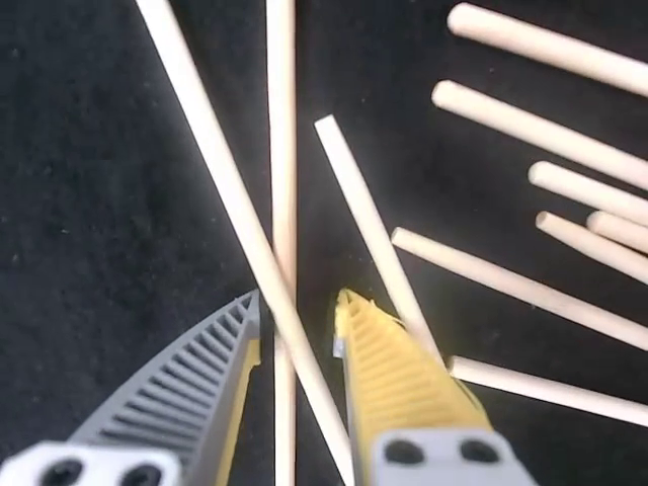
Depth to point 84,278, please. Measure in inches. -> Looks like 4.5 inches.
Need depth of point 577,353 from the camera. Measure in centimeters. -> Depth: 11.7 centimeters.
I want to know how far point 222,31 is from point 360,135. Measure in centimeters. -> I get 3.6 centimeters.
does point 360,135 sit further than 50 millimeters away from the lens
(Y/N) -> Y
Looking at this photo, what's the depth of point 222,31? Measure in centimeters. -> Roughly 9.7 centimeters.
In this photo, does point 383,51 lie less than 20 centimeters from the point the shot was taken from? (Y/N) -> Y
